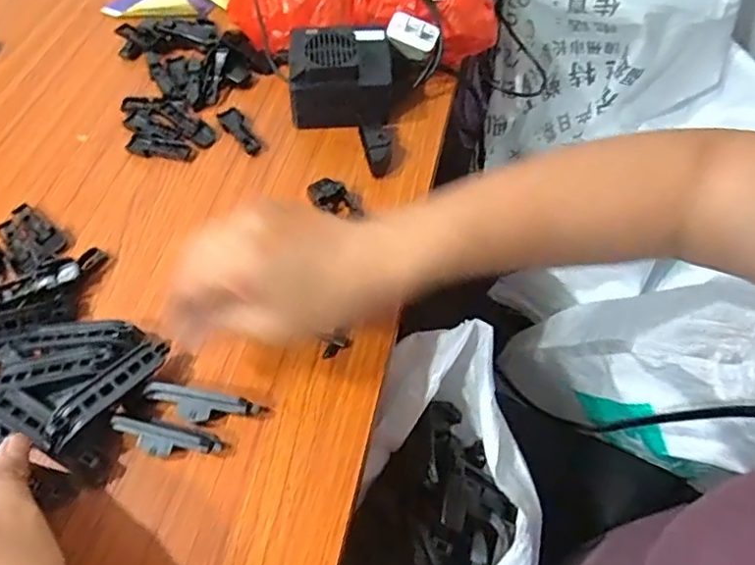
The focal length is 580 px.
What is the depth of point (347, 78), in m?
0.421
